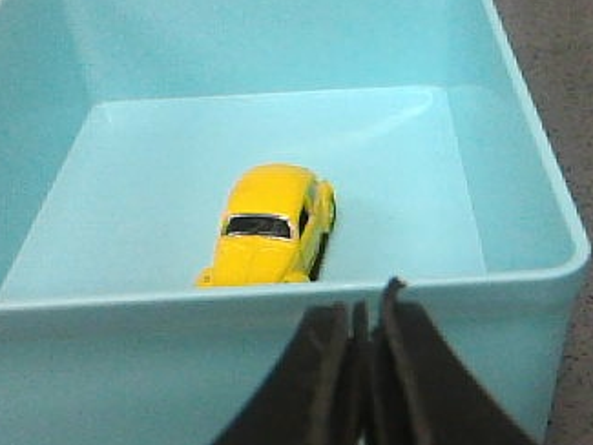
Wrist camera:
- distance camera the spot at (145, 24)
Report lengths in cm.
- 52 centimeters
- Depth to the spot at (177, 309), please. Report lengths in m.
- 0.24 meters
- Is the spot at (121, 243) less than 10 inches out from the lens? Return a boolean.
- False
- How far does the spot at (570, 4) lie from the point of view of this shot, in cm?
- 63 centimeters
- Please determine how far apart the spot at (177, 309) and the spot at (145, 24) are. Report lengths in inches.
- 12 inches
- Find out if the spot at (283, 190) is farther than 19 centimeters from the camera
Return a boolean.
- True
